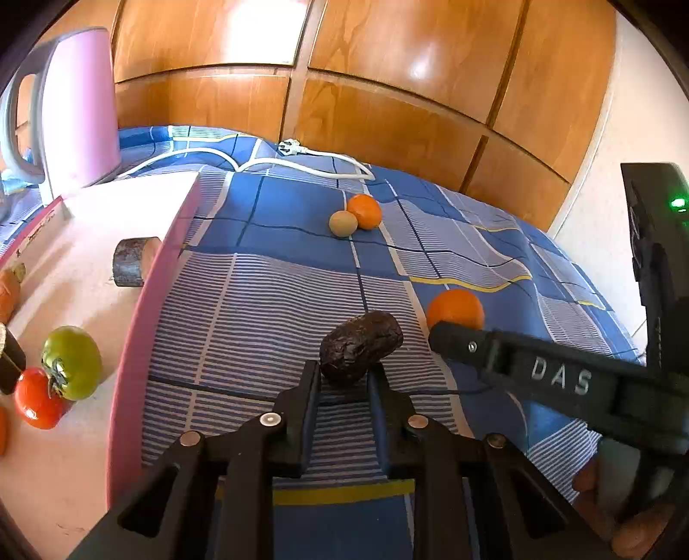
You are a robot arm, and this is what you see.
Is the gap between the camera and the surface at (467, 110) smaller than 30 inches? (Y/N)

Y

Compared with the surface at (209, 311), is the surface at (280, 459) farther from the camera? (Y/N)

N

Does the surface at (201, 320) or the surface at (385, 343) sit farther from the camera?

The surface at (201, 320).

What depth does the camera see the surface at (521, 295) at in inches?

The surface at (521, 295) sits about 8.8 inches away.

